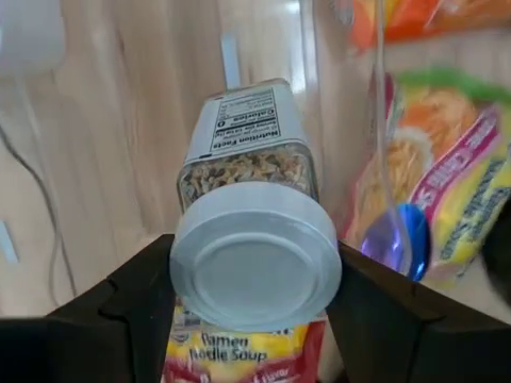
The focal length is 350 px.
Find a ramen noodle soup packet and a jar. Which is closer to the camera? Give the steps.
Ramen noodle soup packet: at (464, 126), depth ≈ 19.7 cm
Jar: at (256, 267), depth ≈ 8.4 cm
Compare the depths: 8.4 < 19.7
Closer: jar
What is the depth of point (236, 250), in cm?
8.2
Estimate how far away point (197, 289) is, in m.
0.089
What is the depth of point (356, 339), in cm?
8.0
